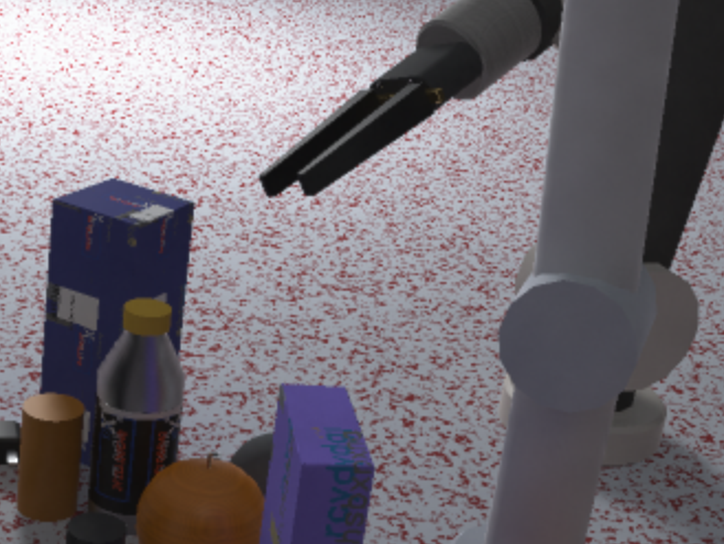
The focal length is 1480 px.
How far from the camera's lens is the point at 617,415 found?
45.68 inches

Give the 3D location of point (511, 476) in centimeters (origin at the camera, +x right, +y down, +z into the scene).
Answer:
(9.0, 12.3, 89.5)

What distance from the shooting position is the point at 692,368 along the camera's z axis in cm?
136.1

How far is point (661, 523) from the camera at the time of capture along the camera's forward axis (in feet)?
3.54

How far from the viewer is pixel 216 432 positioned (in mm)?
1114

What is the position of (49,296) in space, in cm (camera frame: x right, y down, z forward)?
(-21.5, 1.7, 101.3)

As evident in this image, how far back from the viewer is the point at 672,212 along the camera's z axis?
1112mm

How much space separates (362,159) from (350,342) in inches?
12.64

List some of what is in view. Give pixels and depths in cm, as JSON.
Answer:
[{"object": "bottle", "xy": [135, 412], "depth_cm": 93.1}]

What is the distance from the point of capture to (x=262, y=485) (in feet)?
3.13

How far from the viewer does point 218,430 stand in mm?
1118

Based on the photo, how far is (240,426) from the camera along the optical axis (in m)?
1.13
